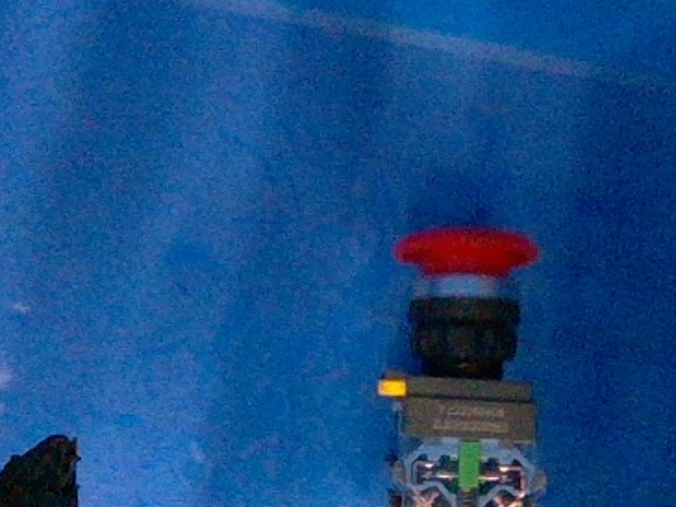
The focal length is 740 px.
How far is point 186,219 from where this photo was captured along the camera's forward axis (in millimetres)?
256

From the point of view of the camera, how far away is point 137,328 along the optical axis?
244 mm

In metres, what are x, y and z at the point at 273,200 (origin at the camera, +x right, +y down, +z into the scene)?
(-0.023, -0.018, 0.260)

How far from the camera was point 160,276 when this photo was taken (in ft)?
0.82

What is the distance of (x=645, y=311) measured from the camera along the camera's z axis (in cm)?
25.5

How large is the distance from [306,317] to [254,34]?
0.11 m

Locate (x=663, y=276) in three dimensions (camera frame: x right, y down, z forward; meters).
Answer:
(0.114, 0.008, 0.259)

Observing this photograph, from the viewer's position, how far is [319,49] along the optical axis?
274mm

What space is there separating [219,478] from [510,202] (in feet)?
0.45

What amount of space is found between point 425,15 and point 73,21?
0.13 metres

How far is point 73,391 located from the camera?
0.24 meters

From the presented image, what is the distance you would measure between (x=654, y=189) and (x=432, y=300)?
10.4 cm

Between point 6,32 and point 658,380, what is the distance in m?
0.26

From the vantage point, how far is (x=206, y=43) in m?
0.27

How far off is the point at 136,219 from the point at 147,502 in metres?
0.10

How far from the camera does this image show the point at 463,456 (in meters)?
0.21

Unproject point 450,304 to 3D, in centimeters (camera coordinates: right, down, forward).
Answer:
(3.3, 1.5, 21.8)

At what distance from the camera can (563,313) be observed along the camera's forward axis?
0.829 feet
